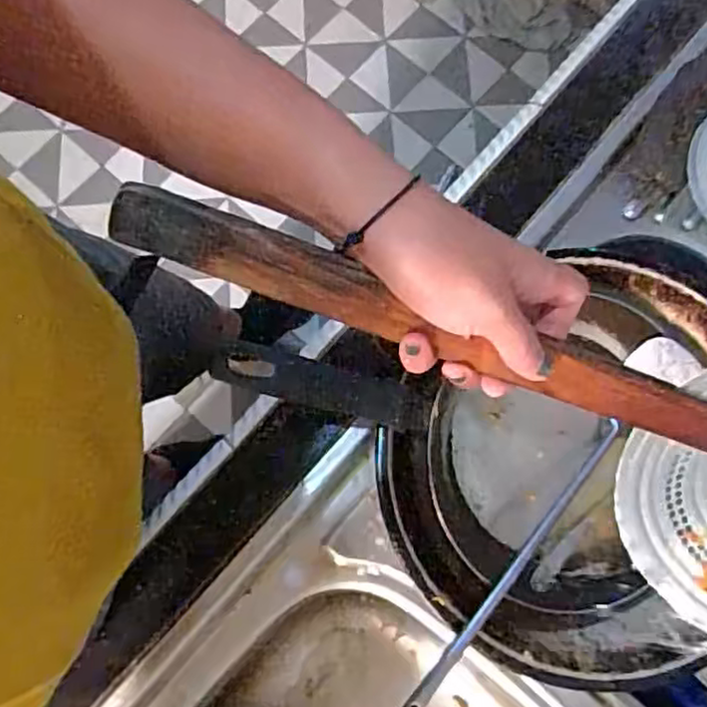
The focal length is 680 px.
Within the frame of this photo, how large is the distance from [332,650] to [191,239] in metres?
0.484

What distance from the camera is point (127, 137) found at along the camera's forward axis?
31.3 cm

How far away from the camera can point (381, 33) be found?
162.6 cm

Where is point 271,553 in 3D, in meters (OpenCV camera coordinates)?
(-0.063, 0.154, 0.530)

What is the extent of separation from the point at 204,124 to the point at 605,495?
1.393 feet

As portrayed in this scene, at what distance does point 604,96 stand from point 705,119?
8.7cm

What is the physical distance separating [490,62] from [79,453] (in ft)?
4.822

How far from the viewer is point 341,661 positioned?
647 millimetres

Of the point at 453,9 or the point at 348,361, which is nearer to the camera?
the point at 348,361

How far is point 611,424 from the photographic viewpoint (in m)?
0.543

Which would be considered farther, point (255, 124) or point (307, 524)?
point (307, 524)

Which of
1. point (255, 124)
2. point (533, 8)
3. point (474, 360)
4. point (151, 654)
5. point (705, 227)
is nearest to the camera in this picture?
point (255, 124)

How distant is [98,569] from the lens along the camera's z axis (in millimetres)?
372

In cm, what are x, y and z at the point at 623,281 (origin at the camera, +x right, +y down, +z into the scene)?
(21.3, -5.7, 53.1)

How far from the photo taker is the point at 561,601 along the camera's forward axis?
0.502 metres

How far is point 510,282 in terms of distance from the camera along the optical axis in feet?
1.002

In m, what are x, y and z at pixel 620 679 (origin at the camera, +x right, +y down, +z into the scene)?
(0.186, 0.227, 0.470)

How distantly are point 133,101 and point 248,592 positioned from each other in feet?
1.222

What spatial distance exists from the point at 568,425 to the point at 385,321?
0.279 metres

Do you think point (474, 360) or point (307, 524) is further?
point (307, 524)

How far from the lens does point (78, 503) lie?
35.8 centimetres

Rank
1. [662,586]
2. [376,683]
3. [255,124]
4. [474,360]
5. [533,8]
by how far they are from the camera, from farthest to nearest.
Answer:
[533,8]
[376,683]
[662,586]
[474,360]
[255,124]

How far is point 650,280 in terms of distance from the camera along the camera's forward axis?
52.5 centimetres
